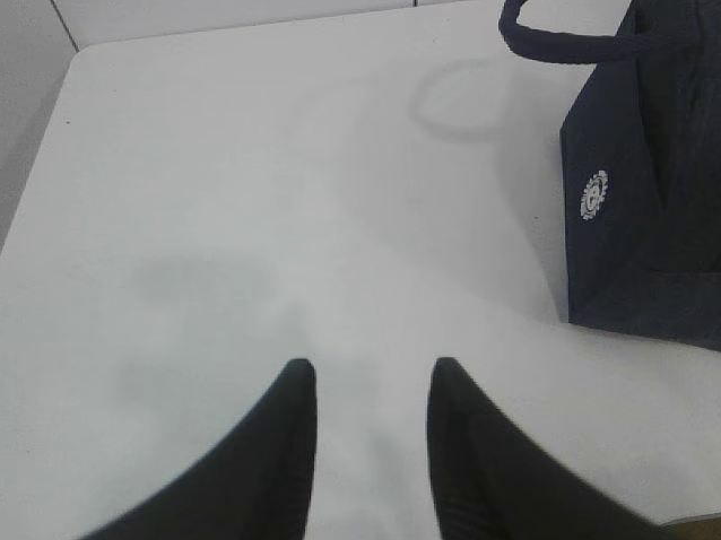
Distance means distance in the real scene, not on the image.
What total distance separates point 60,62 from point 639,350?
2.150ft

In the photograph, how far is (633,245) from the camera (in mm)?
299

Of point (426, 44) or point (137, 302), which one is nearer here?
point (137, 302)

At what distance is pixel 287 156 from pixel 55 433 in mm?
288

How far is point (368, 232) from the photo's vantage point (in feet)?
1.50

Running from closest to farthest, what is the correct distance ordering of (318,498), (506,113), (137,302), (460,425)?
1. (460,425)
2. (318,498)
3. (137,302)
4. (506,113)

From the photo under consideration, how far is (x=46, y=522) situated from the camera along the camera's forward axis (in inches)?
13.42

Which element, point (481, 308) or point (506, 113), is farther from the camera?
point (506, 113)

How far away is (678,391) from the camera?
1.202 ft

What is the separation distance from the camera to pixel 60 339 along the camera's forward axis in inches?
16.31

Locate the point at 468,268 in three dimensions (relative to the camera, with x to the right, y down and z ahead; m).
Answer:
(0.084, -0.001, 0.430)

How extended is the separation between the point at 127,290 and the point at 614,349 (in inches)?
14.23

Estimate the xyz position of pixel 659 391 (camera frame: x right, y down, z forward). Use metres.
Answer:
(0.194, 0.079, 0.367)

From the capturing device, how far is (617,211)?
32.6 centimetres

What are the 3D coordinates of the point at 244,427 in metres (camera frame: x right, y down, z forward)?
(-0.018, 0.025, 0.089)

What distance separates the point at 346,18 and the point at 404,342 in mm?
429

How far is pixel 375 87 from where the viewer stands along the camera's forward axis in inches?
22.34

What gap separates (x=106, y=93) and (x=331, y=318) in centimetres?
37.4

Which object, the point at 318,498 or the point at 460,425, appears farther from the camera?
the point at 318,498

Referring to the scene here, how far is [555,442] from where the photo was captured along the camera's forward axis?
1.154 feet

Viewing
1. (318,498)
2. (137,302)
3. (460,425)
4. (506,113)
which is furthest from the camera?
(506,113)

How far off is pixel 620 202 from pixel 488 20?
1.275 ft

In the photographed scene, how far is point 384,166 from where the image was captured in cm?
50.0
